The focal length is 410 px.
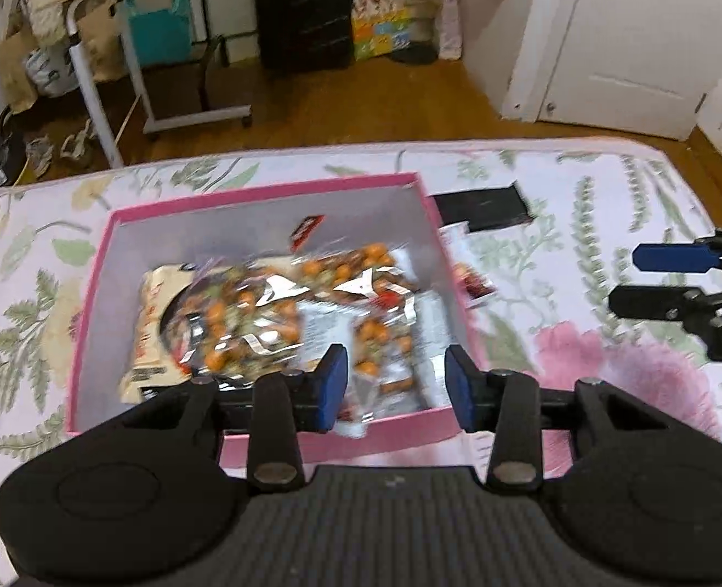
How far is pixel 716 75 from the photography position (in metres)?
1.036

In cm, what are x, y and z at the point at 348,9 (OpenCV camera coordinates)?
(-6.5, -103.3, 124.1)

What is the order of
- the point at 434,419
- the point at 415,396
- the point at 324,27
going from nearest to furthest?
the point at 434,419
the point at 415,396
the point at 324,27

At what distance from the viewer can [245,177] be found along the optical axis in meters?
0.492

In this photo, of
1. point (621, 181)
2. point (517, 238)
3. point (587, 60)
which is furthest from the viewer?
point (587, 60)

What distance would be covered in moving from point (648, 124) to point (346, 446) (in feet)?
5.834

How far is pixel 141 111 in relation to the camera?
1.258 m

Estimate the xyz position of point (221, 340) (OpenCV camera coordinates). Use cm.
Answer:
(-10.3, 3.6, 28.8)

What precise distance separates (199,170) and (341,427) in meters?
0.423

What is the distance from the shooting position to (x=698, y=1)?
78.1cm

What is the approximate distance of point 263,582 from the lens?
1.64 inches

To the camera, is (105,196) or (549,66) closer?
(105,196)

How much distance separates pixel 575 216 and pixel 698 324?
0.354 metres

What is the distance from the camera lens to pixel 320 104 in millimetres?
1327

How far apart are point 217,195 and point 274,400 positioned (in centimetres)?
27.8

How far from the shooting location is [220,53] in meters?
1.438

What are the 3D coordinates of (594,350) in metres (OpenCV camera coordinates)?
(0.232, 0.061, 0.362)

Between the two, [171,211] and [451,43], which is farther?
[451,43]

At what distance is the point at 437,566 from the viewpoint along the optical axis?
44 mm

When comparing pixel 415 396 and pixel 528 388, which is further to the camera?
pixel 415 396

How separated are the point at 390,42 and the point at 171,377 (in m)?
1.654

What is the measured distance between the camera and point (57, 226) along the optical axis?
0.445 meters

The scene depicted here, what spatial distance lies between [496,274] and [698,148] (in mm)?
1746
